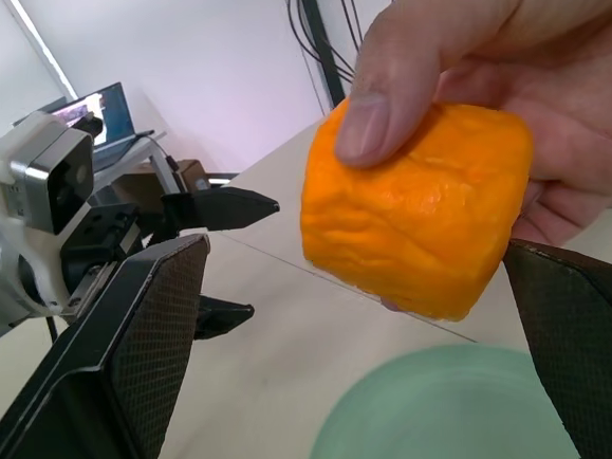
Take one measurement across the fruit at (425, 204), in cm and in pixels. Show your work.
Real span ≈ 5.1 cm
Endpoints: (304, 173), (511, 226)
Span in the image = √((511 - 304)² + (226 - 173)²) = 214 px
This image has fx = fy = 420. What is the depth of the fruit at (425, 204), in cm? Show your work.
Depth = focal length × real span / span in the image = 420 × 5.1 / 214 = 10.0 cm
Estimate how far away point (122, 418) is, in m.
0.06
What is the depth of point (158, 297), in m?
0.07
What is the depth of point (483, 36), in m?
0.10
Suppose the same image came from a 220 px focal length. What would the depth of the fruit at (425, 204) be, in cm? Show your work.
Depth = focal length × real span / span in the image = 220 × 5.1 / 214 = 5.2 cm
